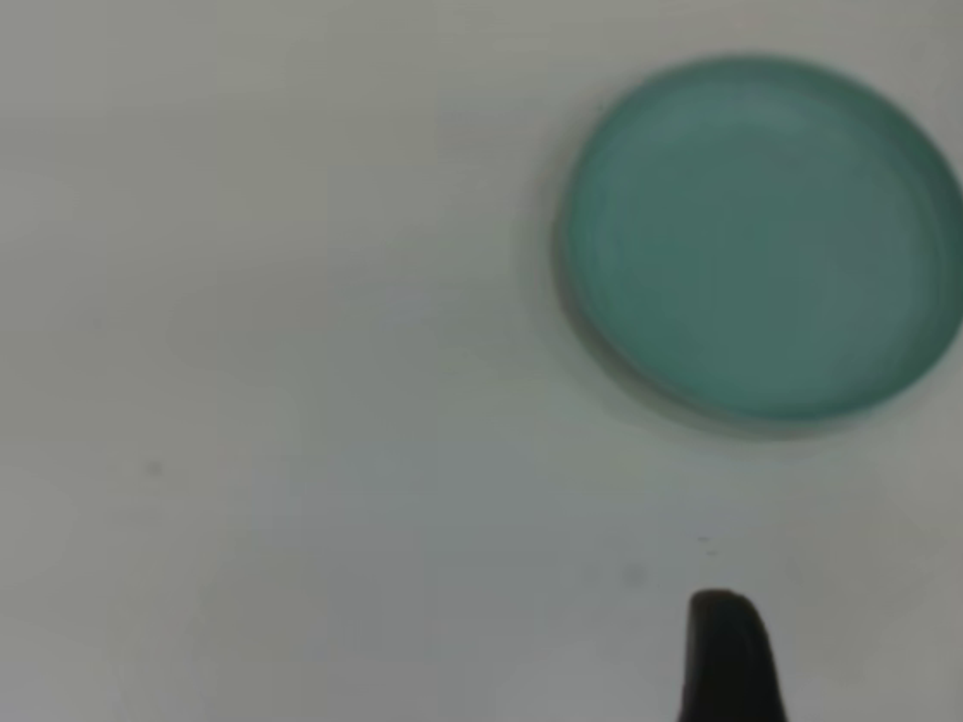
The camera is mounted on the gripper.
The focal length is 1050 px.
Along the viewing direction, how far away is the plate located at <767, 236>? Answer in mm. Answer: 526 millimetres
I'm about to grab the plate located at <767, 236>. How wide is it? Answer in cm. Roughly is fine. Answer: 20 centimetres
